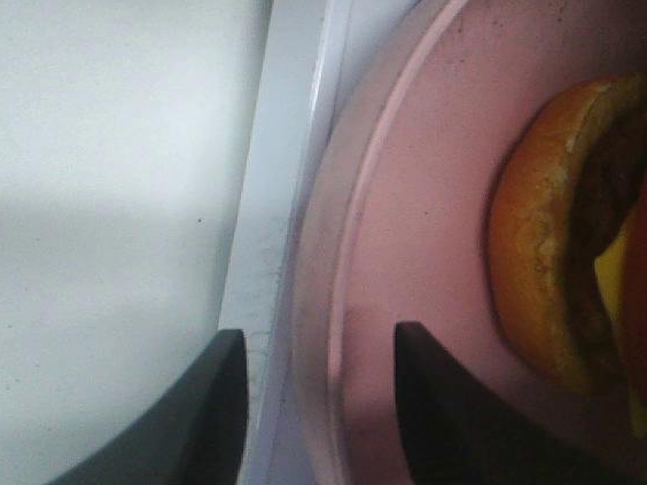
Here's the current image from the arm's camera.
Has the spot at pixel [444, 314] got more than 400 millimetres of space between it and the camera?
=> no
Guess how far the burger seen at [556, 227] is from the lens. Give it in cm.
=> Roughly 17.2 centimetres.
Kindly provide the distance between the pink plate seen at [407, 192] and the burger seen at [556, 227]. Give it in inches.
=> That's roughly 1.8 inches.
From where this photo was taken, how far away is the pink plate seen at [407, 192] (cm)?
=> That's 16.8 centimetres.
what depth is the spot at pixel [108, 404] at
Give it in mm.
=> 180 millimetres or so.
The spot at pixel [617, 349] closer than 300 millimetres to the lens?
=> yes
